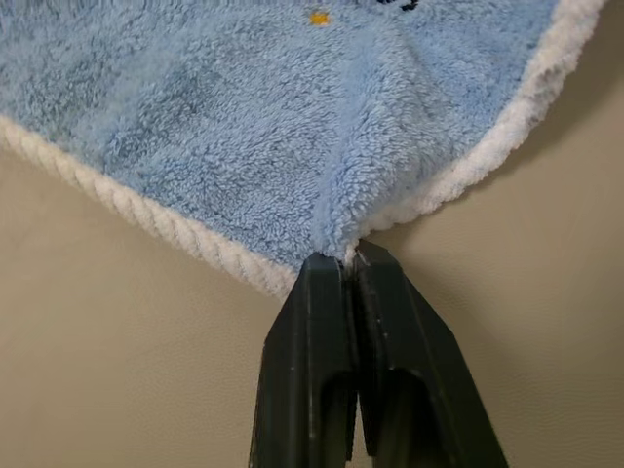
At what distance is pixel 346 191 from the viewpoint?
91 mm

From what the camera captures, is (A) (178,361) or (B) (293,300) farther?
(A) (178,361)

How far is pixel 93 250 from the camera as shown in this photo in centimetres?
10.9

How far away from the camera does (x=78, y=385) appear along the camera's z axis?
107 mm

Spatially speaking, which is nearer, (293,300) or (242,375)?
(293,300)

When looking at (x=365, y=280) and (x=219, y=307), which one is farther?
(x=219, y=307)

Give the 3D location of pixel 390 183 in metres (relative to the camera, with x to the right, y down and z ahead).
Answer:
(0.020, -0.012, 0.093)

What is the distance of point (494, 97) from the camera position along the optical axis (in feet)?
0.34

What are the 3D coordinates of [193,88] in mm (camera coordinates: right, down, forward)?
(-32, -41, 108)

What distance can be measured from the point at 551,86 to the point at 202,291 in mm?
107

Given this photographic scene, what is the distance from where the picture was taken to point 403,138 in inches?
3.69

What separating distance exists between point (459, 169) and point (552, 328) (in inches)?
1.92

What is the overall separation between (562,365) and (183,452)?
0.333 feet

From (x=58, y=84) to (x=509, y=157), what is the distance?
12.9cm

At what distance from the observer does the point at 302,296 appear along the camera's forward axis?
2.81 inches

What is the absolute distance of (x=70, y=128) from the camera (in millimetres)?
107

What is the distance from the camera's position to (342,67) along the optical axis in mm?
106

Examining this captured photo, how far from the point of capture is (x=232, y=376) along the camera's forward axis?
0.10 meters

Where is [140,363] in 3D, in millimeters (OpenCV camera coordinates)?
(-47, 36, 107)

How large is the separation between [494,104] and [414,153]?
0.03 m
